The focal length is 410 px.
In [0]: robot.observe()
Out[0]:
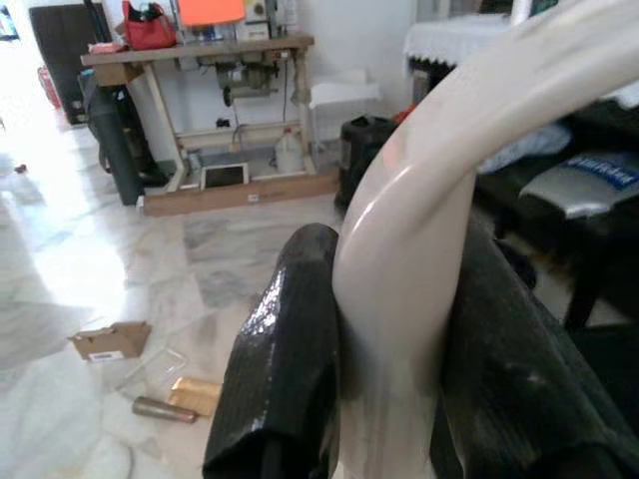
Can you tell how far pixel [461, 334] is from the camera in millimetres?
63 mm

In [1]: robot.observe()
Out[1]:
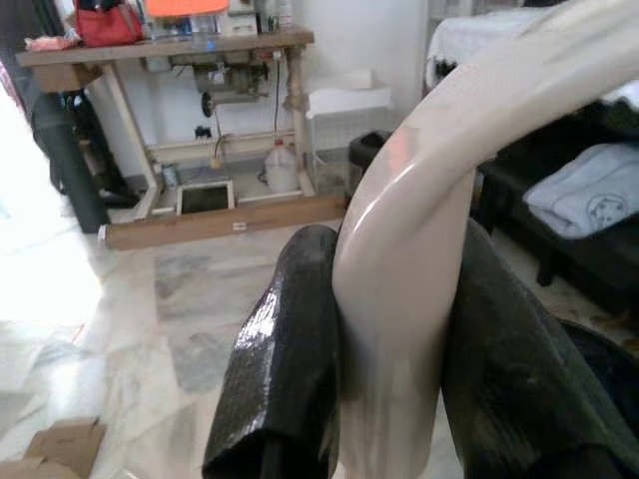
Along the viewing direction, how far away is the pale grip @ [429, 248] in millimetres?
59 mm

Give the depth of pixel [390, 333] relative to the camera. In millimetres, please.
65 mm

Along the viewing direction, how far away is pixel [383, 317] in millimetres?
63 mm

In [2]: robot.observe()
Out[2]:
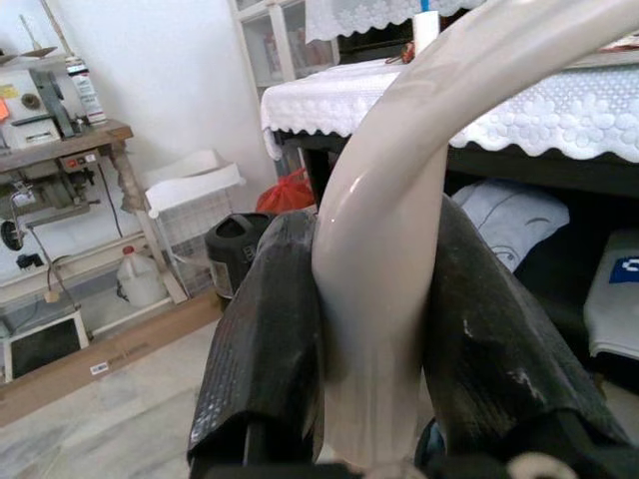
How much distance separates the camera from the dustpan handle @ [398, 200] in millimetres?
56 mm

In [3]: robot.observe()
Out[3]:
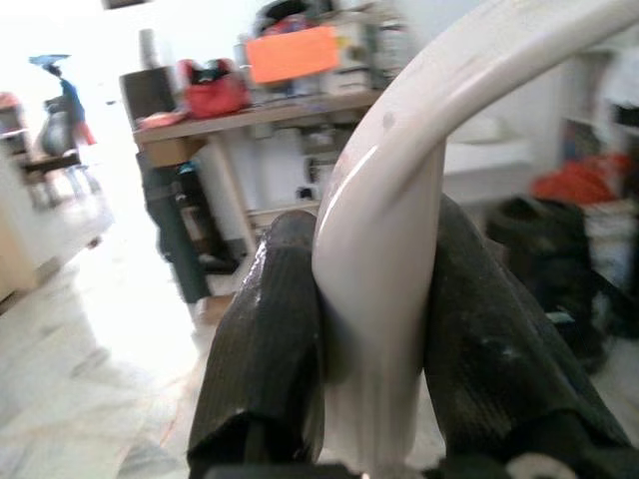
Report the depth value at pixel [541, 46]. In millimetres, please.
67 mm

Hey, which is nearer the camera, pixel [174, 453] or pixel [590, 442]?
Pixel [590, 442]

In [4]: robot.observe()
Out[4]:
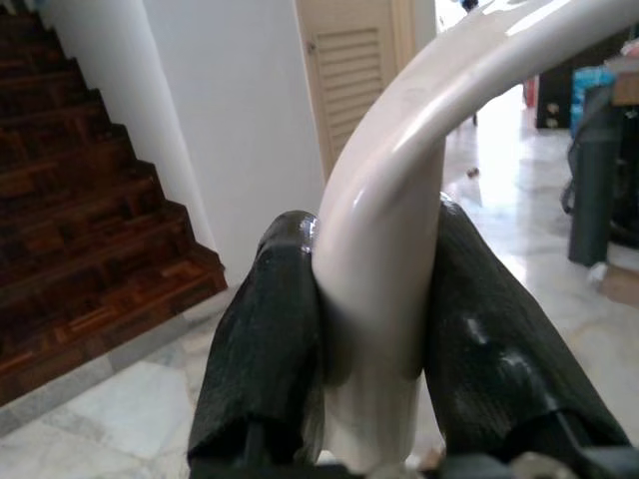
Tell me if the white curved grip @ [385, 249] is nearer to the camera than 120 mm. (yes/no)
Yes

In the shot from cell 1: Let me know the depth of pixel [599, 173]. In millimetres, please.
758 mm

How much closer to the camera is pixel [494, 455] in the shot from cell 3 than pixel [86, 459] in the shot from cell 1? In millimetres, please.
759 mm

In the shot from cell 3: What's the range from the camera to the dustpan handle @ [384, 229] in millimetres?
58 mm

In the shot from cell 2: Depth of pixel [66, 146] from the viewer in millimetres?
1166 mm

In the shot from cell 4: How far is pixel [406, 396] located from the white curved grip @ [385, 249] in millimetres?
41 mm

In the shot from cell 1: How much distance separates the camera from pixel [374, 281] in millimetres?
60 mm

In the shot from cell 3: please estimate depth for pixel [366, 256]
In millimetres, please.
60 mm

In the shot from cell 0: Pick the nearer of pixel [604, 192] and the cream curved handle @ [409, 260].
The cream curved handle @ [409, 260]

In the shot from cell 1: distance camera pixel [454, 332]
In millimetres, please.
65 mm

